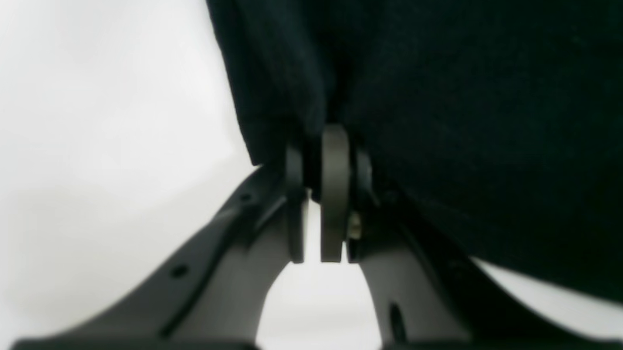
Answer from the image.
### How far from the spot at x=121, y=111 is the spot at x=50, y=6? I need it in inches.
Roughly 1.7 inches.

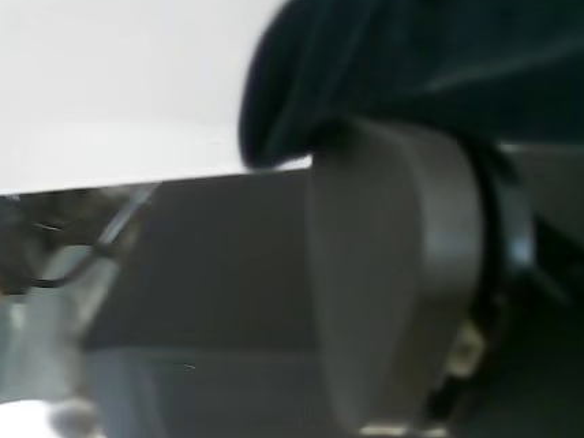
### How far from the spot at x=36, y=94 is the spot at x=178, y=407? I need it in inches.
Roughly 17.2 inches.

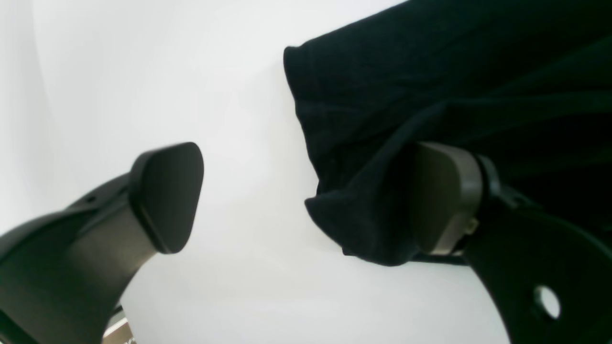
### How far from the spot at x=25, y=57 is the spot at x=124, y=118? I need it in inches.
Roughly 7.3 inches.

